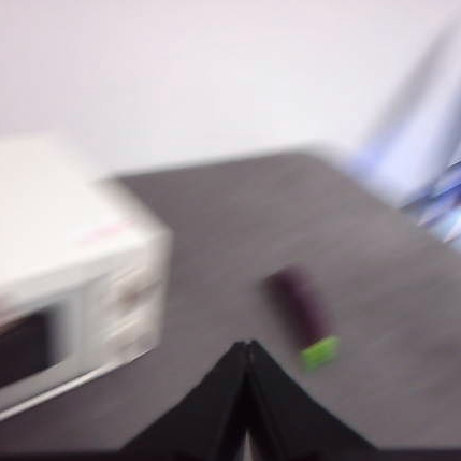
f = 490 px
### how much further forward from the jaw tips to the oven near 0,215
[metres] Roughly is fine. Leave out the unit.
0.29

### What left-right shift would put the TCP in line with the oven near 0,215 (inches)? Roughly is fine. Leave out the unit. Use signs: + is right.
-8

